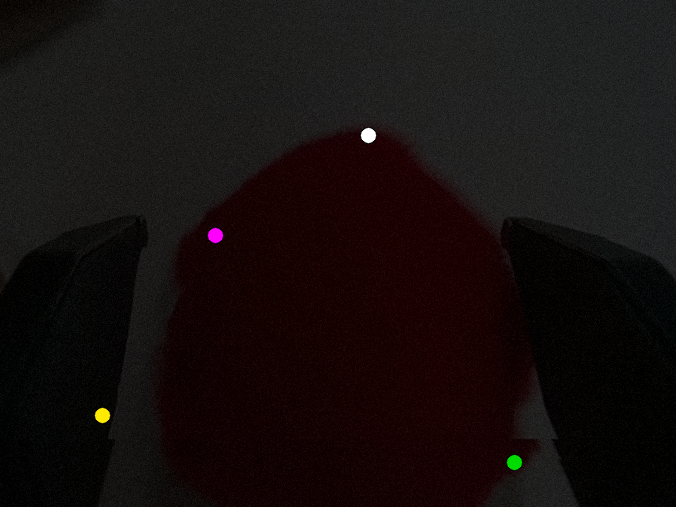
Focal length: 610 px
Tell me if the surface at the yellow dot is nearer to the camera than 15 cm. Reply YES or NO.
YES.
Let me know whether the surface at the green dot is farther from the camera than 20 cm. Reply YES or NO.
NO.
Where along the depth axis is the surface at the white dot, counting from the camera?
Roughly 10.8 cm.
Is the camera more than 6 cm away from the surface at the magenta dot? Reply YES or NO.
YES.
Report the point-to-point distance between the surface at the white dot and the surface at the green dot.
Roughly 5.7 cm.
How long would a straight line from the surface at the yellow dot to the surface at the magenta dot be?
Roughly 3.7 cm.
